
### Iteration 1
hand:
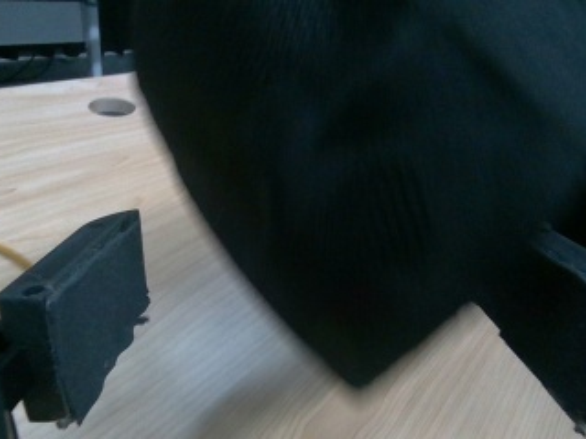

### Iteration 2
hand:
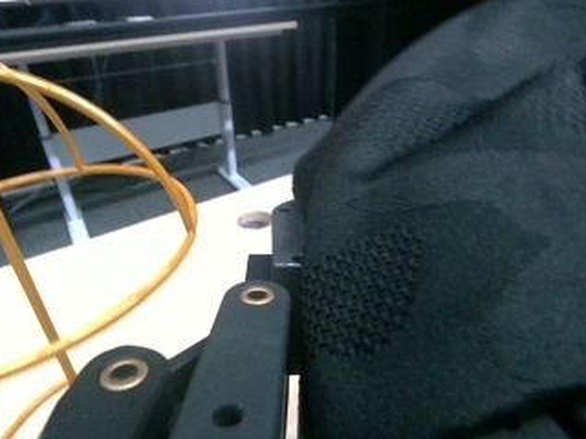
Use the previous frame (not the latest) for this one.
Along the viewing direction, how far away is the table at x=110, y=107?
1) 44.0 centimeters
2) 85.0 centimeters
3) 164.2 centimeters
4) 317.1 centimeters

1


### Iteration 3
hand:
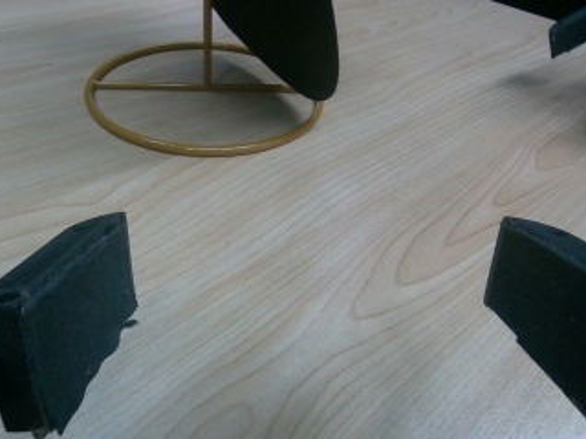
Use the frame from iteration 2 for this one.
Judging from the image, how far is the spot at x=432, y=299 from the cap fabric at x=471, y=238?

1.1 centimeters

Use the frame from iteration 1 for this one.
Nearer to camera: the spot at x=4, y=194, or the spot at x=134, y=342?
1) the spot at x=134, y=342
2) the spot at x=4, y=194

1

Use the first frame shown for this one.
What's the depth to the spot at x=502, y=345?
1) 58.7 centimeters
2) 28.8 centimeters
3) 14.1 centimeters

2

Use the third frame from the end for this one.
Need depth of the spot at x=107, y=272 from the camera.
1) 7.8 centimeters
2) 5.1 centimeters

1

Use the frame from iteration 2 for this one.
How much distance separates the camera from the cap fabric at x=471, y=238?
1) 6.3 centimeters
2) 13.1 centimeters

1

